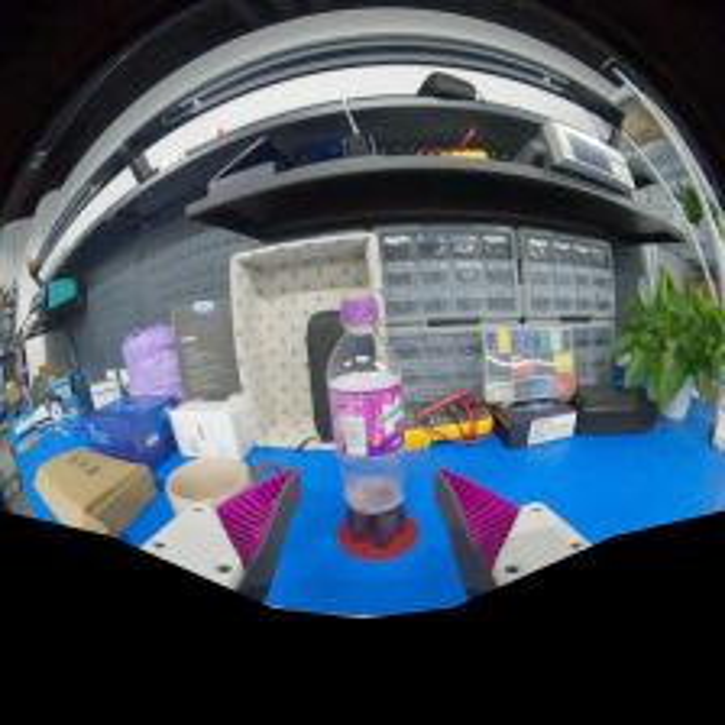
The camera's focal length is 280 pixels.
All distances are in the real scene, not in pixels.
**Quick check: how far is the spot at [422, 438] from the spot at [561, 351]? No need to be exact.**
Roughly 31 cm in a straight line.

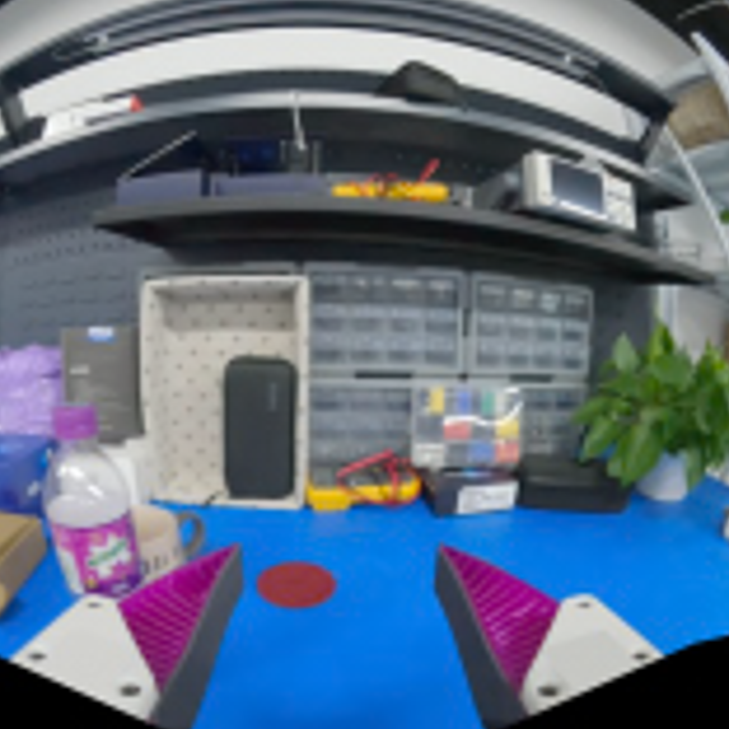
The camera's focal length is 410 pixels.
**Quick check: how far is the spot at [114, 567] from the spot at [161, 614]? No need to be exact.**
Roughly 14 cm in a straight line.

